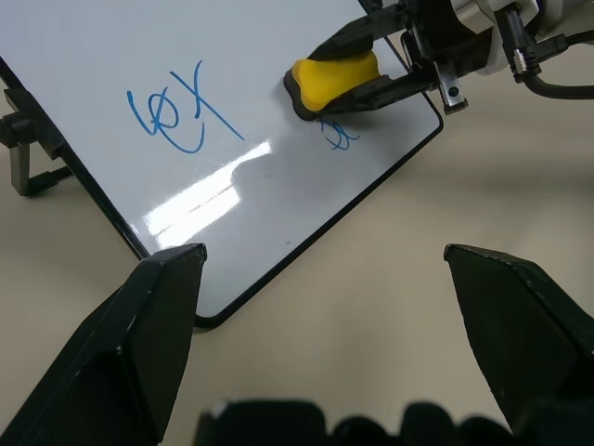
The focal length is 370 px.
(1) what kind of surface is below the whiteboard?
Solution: It's a plain beige surface, like a tabletop.
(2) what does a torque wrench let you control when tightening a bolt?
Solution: The tightening torque
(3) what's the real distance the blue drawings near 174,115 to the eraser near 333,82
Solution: Approximately 103 millimetres
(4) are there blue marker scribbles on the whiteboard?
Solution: Yes, there are blue scribbles on it.
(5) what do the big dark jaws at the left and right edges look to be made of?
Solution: They look like black plastic.
